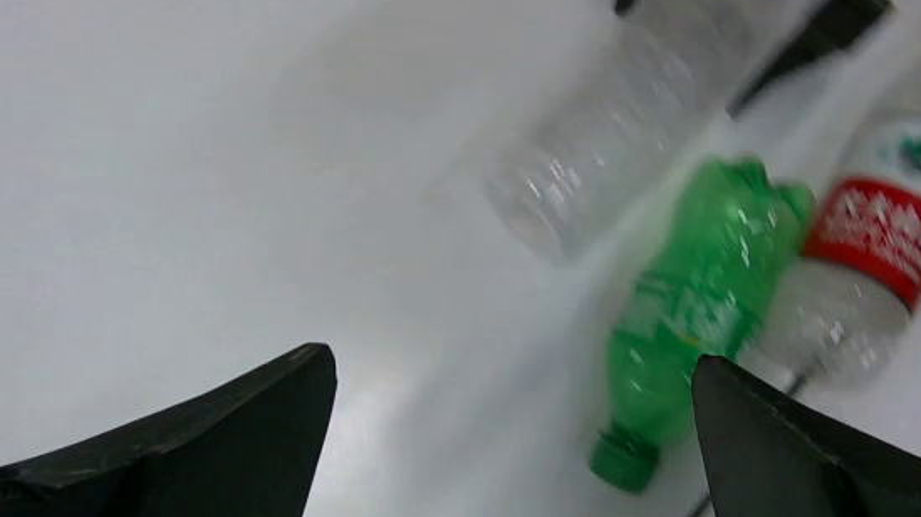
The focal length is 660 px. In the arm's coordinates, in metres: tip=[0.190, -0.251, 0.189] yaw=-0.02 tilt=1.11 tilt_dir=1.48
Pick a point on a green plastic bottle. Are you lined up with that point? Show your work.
Green plastic bottle: pixel (698, 301)
Where the gripper would land, going straight down: (475, 404)
Offset right in the picture ~ 0.091 m
Offset up in the picture ~ 0.042 m
Picture right, in the arm's axes = (cos(yaw), sin(yaw)) = (cos(-0.02), sin(-0.02)) = (1.000, -0.020)
Picture up, in the arm's axes = (-sin(yaw), cos(yaw)) = (0.020, 1.000)
Move = offset right * picture right + offset up * picture up = 0.091 * (1.000, -0.020) + 0.042 * (0.020, 1.000) = (0.092, 0.040) m
New position = tip + move = (0.190, -0.251) + (0.092, 0.040) = (0.282, -0.211) m
Distance to move = sqrt(0.092**2 + 0.040**2) = 0.100 m
Lined up (within 0.02 m)? 0.100 >= 0.02, so no
